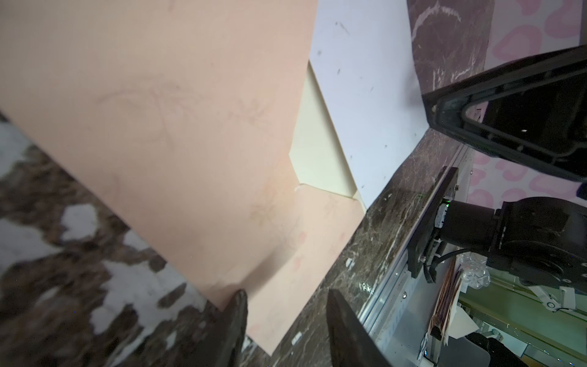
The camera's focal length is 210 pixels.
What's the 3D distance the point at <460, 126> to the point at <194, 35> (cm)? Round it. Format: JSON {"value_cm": 15}
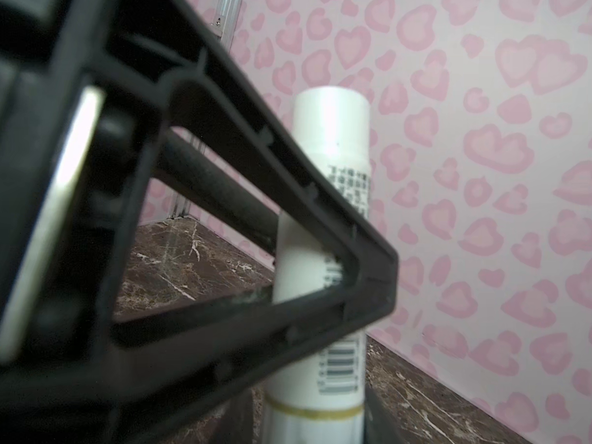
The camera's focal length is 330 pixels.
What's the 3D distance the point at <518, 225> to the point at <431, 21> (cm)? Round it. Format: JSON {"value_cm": 35}
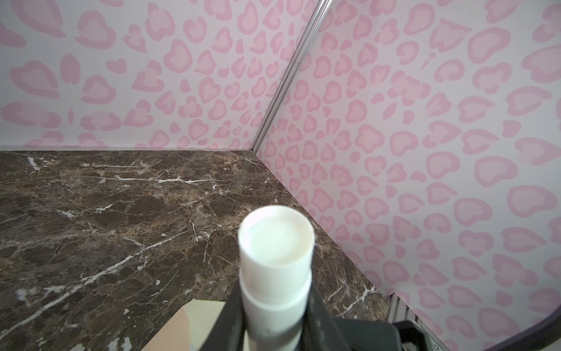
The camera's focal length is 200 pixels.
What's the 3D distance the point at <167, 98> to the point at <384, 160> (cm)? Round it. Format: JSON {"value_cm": 66}
